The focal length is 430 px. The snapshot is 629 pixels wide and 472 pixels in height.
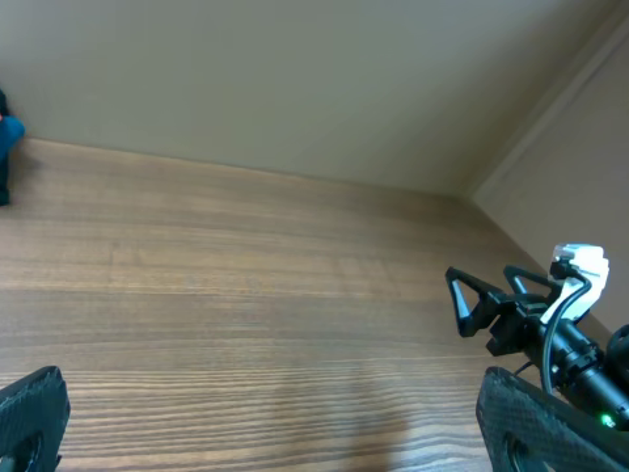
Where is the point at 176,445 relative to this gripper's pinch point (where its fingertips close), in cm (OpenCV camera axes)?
(-13.0, 17.6, 32.0)

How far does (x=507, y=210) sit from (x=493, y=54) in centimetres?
40.0

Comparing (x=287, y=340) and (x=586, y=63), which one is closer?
(x=287, y=340)

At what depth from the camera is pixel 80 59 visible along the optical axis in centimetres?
67.5

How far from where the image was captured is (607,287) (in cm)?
93.0

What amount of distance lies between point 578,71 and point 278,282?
2.800 ft

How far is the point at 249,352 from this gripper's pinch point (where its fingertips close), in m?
0.465

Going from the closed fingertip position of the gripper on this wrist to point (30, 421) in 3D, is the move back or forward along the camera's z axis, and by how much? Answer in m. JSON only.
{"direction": "back", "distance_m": 0.018}

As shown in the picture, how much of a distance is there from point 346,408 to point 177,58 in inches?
24.61

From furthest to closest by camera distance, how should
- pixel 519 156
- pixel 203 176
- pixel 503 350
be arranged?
pixel 519 156 > pixel 203 176 > pixel 503 350

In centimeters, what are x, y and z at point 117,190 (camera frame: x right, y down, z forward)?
(-33.6, -7.7, 69.7)

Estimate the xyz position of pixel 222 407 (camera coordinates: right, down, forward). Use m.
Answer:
(-0.103, 0.190, 0.464)

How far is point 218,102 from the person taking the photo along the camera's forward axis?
31.67 inches

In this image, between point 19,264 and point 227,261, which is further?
point 227,261

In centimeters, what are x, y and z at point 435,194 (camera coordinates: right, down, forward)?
(32.1, -11.0, 117.2)

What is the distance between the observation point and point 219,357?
1.688 feet

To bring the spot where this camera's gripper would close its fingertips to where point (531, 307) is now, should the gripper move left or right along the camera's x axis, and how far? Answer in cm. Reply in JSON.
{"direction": "right", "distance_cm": 22.1}

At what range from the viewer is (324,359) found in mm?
576

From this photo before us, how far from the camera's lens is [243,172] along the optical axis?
0.897 metres

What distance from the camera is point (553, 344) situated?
0.428m

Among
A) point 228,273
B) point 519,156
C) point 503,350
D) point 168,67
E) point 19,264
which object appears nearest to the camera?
point 503,350

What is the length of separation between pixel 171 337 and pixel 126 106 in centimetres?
46.6

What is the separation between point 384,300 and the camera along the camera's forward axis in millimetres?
727

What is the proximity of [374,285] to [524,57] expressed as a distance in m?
0.626

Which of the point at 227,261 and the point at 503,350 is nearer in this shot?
the point at 503,350

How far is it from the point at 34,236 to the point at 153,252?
0.530 feet

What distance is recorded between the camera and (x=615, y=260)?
36.29 inches
